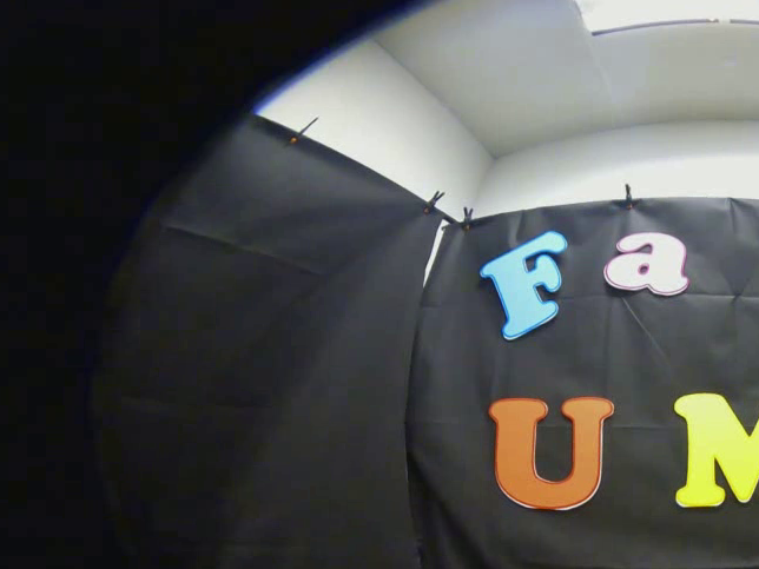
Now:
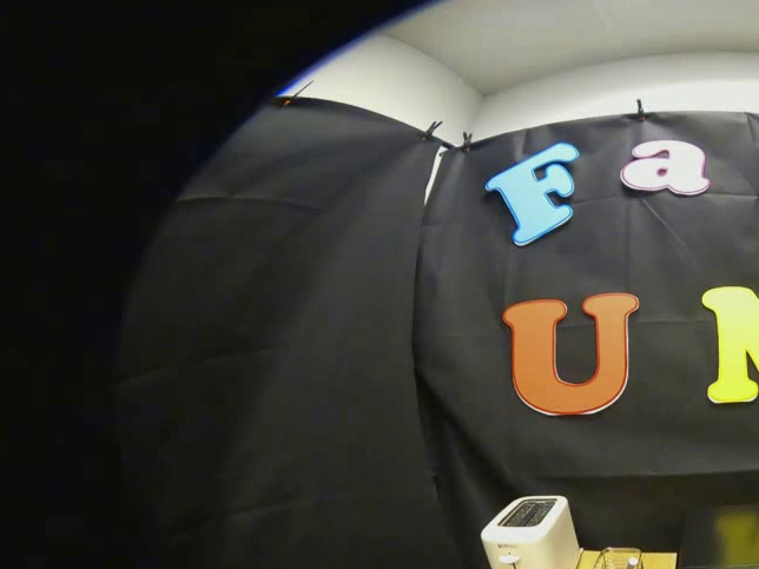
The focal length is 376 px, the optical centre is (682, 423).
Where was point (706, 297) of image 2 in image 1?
[678, 404]
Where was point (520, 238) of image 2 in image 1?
[508, 332]
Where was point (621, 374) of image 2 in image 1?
[595, 475]
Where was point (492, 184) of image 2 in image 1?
[486, 270]
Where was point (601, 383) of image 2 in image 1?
[576, 482]
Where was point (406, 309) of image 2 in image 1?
[400, 391]
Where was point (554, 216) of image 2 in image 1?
[541, 311]
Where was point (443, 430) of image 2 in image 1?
[430, 508]
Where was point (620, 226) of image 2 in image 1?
[601, 328]
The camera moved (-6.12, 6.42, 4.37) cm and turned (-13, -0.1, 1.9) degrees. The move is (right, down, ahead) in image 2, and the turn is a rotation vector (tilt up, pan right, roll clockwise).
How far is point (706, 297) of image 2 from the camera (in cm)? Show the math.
Same point in image 1: (678, 404)
Lens distortion: too large to triangulate
Depth by eye ≈ 73.4 cm
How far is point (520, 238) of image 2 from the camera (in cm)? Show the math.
Same point in image 1: (508, 332)
Lens distortion: too large to triangulate
Depth by eye ≈ 71.3 cm
